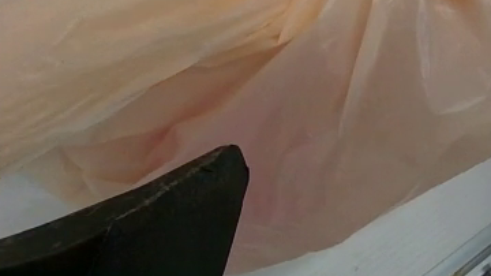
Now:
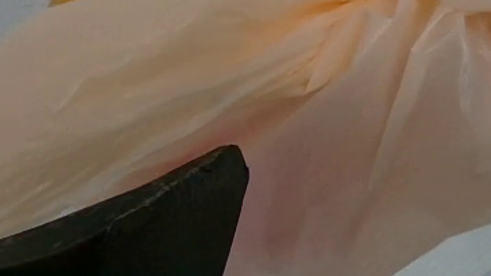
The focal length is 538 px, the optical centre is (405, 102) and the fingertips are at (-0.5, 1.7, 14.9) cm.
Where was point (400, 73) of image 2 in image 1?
[364, 22]
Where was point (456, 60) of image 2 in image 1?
[413, 10]
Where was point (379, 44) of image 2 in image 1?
out of view
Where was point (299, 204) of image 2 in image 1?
[278, 151]
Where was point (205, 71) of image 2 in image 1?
[187, 21]
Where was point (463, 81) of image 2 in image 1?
[420, 28]
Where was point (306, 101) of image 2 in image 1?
[278, 52]
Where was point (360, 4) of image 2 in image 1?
out of view
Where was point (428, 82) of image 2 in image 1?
[390, 30]
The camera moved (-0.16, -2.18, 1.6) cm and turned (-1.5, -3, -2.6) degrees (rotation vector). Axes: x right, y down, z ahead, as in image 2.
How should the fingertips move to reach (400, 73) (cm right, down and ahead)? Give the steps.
Match in image 1: (364, 22)
Lens distortion: small
Without the rotation = (364, 22) rotated by (1.5, 3, 2.6) degrees = (396, 7)
Parallax in y = 7 - 73 = -66 px
Pixels from centre = 7 - 102 = -95 px
Depth = (focal length * move down - pixels from centre * move ahead) / parallax = (538 * (-2.18) - (-95) * 1.6) / (-66) = (-1172.84 - (-152)) / (-66) = -1020.84 / (-66) = 15.5 cm
Right of the camera = (x - centre x) * depth / focal length = (400 - 405) * 15.5 / 538 = -0.1 cm
Down from the camera = (y - centre y) * depth / focal length = (73 - 102) * 15.5 / 538 = -0.8 cm
From the fingertips = (right, down, depth) - fingertips = (-0.1, -0.8, 15.5) - (-0.5, 1.7, 14.9) = (0.4, -2.5, 0.6) cm
Between the fingers? no
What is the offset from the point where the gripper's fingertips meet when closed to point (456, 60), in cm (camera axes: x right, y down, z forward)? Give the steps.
Match in image 1: (413, 10)
Lens distortion: small
Without the rotation = (413, 10) rotated by (1.5, 3, 2.6) degrees = (446, -4)
Parallax in y = -4 - 60 = -64 px
Pixels from centre = -4 - 102 = -106 px
Depth = (focal length * move down - pixels from centre * move ahead) / parallax = (538 * (-2.18) - (-106) * 1.6) / (-64) = (-1172.84 - (-169.6)) / (-64) = -1003.24 / (-64) = 15.7 cm
Right of the camera = (x - centre x) * depth / focal length = (456 - 405) * 15.7 / 538 = 1.5 cm
Down from the camera = (y - centre y) * depth / focal length = (60 - 102) * 15.7 / 538 = -1.2 cm
From the fingertips = (right, down, depth) - fingertips = (1.5, -1.2, 15.7) - (-0.5, 1.7, 14.9) = (2.0, -2.9, 0.8) cm
Between the fingers? no
